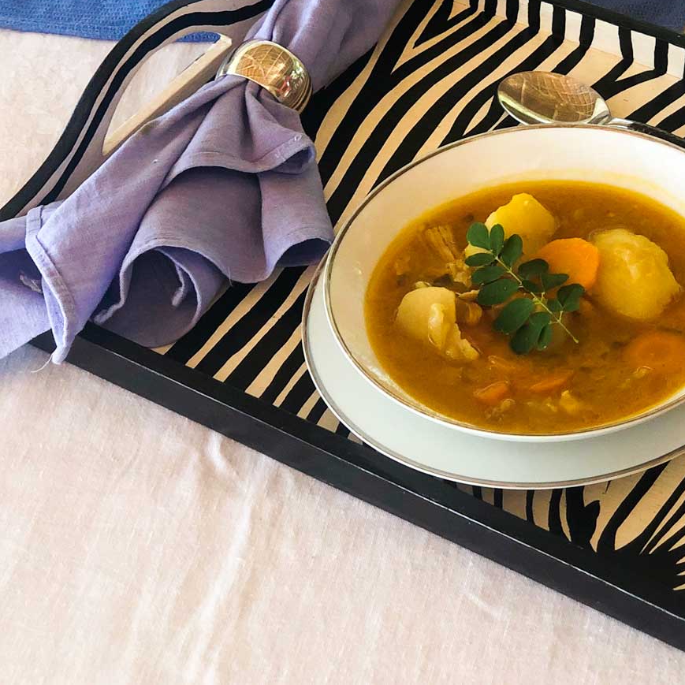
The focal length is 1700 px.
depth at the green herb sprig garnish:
0.724 m.
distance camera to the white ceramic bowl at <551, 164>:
0.799 m.
